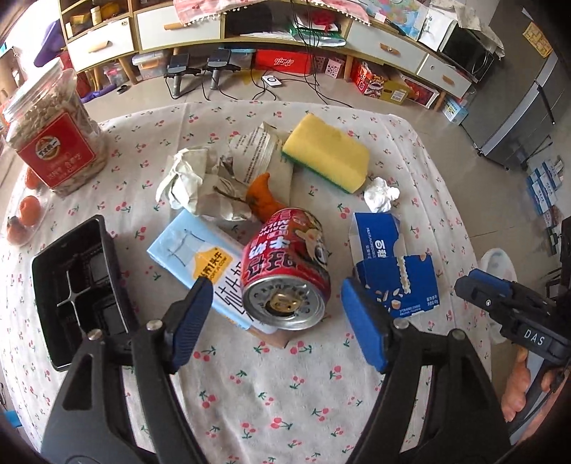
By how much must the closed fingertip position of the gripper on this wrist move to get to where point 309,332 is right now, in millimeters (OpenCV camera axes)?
(28, 54, 34)

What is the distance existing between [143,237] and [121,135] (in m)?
0.157

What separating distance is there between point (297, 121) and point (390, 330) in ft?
0.849

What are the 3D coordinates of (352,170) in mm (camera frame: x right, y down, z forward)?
(72, -51, 195)

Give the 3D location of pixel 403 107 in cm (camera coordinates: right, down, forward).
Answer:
(72.2, -66.4, 95.6)

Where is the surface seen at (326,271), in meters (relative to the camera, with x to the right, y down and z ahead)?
(0.029, 0.027, 0.122)

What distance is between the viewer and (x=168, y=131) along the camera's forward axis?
223mm

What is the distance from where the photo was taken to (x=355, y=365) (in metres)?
0.154

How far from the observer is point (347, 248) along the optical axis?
0.200 metres

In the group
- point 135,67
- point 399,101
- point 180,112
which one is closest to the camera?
point 180,112

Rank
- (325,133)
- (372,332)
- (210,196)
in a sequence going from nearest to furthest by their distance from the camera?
(372,332)
(210,196)
(325,133)

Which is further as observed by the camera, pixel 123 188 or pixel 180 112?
pixel 180 112

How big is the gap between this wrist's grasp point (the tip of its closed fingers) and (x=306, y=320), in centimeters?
3.0

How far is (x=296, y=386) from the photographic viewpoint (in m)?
0.142

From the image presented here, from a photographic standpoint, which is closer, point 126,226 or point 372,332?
point 372,332

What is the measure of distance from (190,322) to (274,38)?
102.2cm

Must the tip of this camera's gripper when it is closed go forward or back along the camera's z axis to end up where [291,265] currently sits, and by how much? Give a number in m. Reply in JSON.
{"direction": "back", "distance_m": 0.022}

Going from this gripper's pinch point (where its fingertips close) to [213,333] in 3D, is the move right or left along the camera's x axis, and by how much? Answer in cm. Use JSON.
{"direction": "left", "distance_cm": 4.9}

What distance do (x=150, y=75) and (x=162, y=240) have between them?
3.600ft

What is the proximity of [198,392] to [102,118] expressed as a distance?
41.98 inches

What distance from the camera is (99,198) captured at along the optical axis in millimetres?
178

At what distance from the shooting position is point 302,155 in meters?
0.202

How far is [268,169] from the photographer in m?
0.199

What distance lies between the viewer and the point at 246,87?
2.591 ft

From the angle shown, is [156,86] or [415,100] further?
[415,100]

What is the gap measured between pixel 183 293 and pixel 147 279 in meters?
0.035

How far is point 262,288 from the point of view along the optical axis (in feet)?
0.358
